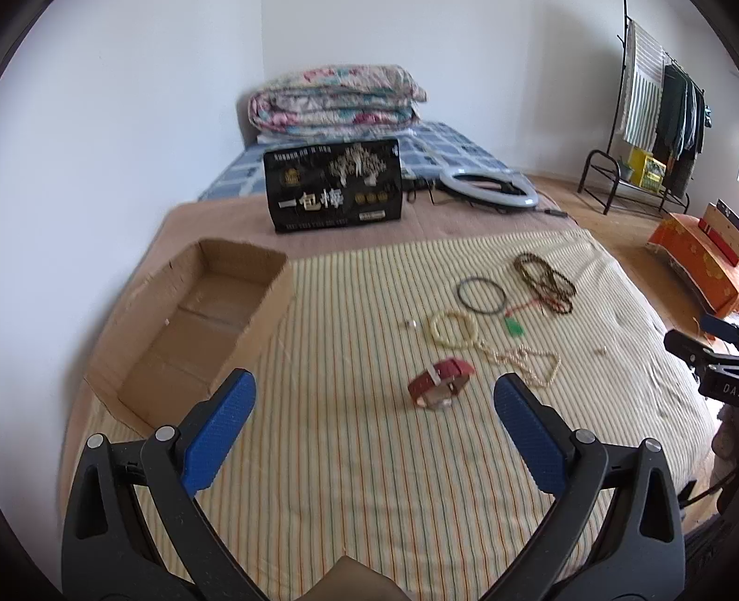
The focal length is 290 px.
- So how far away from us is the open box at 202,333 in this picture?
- 0.314 metres
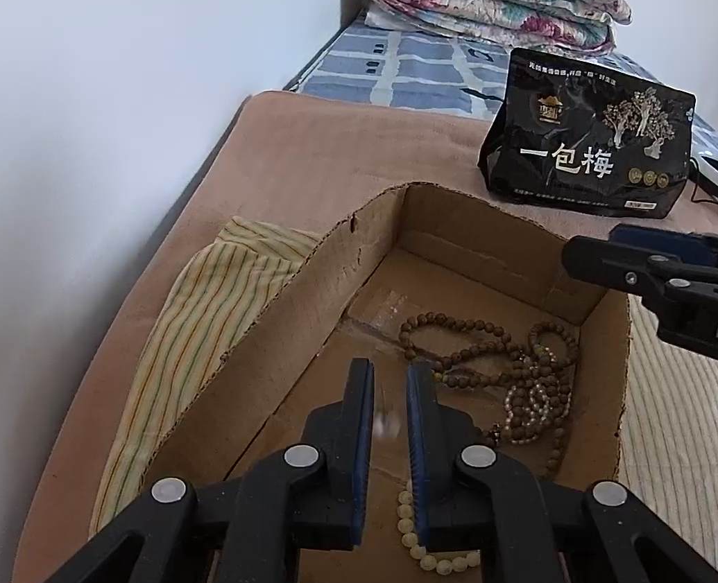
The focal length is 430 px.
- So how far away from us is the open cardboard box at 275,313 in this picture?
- 0.205 metres
